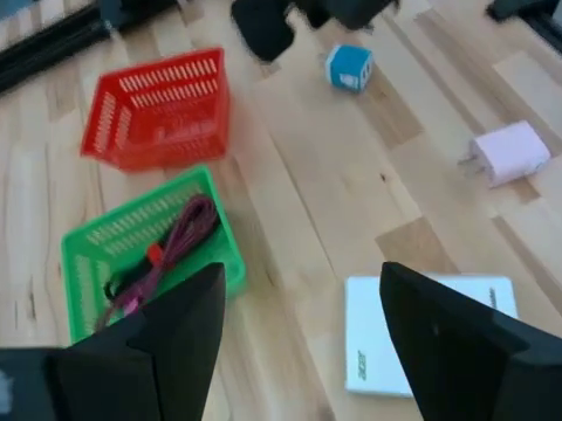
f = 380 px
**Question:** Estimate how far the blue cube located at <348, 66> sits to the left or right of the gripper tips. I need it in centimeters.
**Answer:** 6.4 cm to the right

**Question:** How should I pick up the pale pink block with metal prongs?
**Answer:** Grip it by its pink body rather than by the prongs, so they don't get bent.

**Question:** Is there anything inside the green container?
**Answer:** Yes, there is a dark purple, cord-like bundle in it.

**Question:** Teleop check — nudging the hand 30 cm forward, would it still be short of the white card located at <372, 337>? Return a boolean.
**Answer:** false

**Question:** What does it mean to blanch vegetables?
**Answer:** Boil briefly, then chill in ice water

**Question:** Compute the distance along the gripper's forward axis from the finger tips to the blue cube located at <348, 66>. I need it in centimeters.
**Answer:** approximately 30.5 cm

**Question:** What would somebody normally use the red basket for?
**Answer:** Holding and organizing small items

